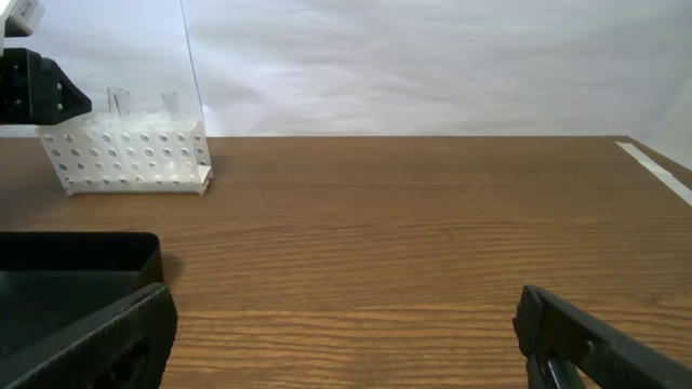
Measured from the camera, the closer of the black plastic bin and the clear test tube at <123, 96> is the black plastic bin.
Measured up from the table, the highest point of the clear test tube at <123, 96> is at 114 millimetres.
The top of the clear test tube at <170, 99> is 108 millimetres above the table.
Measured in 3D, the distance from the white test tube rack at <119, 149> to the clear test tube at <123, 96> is 76 millimetres.
